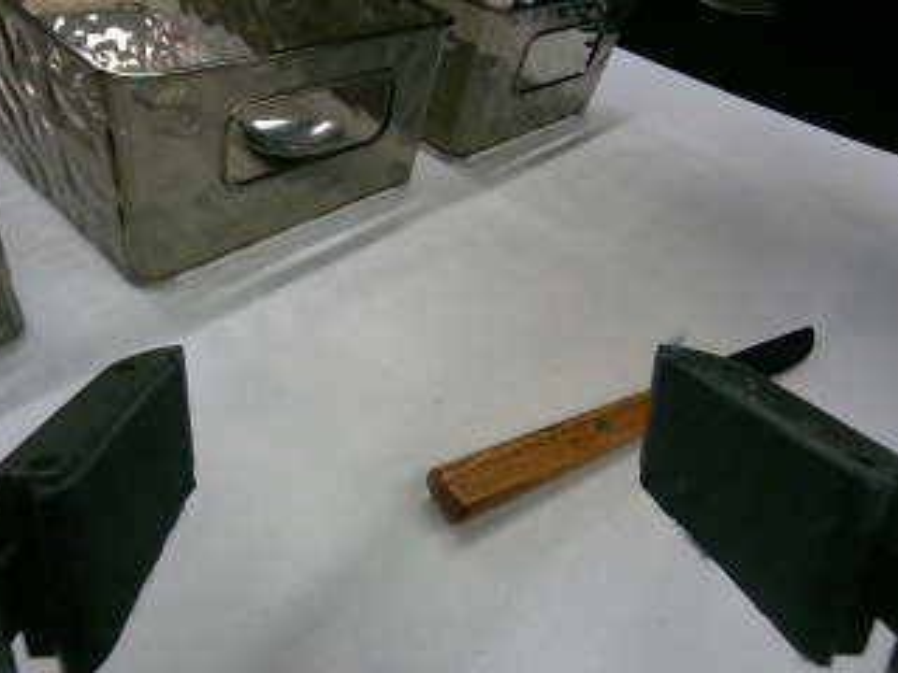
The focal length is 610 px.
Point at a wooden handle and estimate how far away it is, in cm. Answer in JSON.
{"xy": [540, 455], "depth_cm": 17.8}
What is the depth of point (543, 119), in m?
0.36
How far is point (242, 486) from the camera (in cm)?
16.8
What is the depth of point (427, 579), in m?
0.16
